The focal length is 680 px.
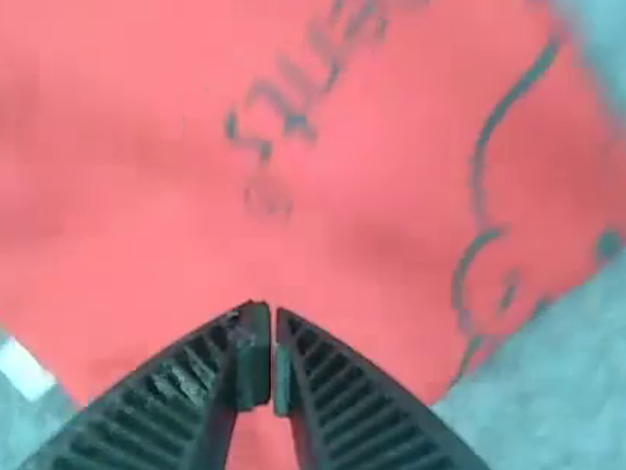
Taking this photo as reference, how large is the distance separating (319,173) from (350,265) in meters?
0.028

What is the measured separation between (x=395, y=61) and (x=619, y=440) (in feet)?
0.446

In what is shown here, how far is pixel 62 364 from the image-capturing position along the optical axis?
0.199 m

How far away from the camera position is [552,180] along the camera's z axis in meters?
0.179

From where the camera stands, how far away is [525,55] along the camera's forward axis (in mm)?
166

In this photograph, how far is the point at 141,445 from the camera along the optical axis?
0.094 m

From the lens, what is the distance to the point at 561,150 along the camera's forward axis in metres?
0.176

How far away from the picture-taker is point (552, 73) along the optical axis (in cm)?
16.8

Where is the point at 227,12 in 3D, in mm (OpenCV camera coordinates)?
(-20, -53, 162)

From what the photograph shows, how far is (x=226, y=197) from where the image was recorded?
0.180 meters

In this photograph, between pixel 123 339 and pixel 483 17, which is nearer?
pixel 483 17

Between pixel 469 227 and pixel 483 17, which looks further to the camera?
pixel 469 227

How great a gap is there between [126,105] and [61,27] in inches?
0.91

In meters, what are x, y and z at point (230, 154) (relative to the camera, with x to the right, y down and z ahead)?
(-0.021, -0.021, 0.175)

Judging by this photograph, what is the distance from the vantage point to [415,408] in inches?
4.10

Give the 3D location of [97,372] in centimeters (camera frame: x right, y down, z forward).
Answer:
(-6.2, 4.0, 20.0)

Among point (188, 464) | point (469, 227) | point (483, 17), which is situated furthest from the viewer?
point (469, 227)

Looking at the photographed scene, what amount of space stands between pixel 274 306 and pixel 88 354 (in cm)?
5.6

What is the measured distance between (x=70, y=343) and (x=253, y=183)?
72 mm

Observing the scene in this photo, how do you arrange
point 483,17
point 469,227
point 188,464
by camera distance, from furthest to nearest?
point 469,227 > point 483,17 > point 188,464

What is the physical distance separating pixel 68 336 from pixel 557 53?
151 mm

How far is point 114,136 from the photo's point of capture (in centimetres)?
17.4

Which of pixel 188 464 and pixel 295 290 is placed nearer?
pixel 188 464
